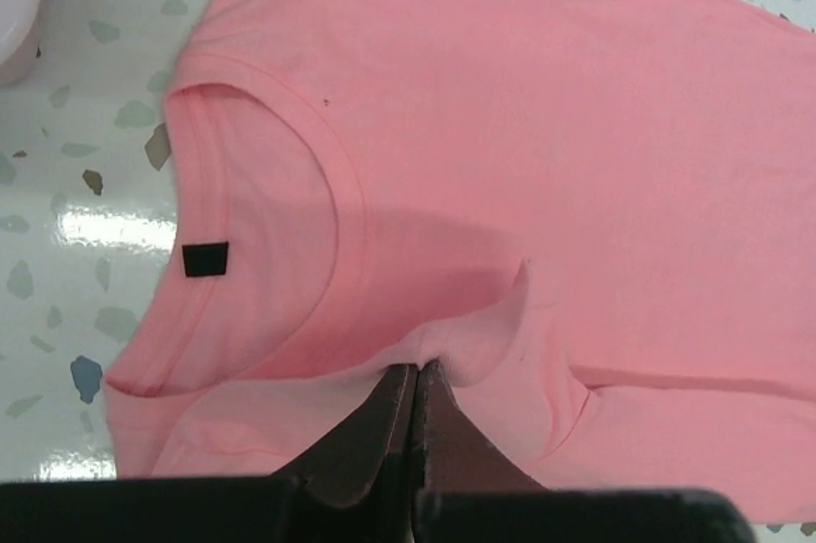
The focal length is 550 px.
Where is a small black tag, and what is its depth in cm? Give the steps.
Position in the image: (204, 260)
Edge pixels: (184, 261), (226, 258)
Span in the image = √((226 - 184)² + (261 - 258)²) = 42 px
Real span ≈ 1.9 cm
Distance from the camera = focal length × real span / span in the image = 550 × 1.9 / 42 = 24.9 cm
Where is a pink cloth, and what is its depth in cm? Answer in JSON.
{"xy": [406, 119], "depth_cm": 30.1}
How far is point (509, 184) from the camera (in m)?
0.320
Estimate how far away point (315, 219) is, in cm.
28.5
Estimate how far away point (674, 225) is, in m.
0.356
